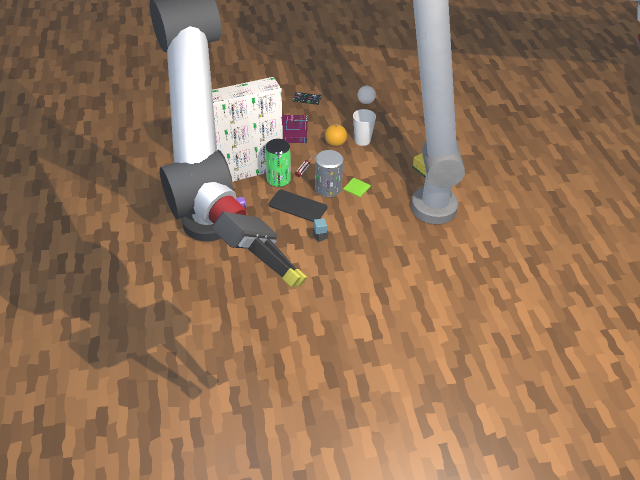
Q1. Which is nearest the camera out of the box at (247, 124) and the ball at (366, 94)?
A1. box

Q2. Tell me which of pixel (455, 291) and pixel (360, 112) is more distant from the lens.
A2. pixel (360, 112)

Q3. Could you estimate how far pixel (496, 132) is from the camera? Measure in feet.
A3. 6.9

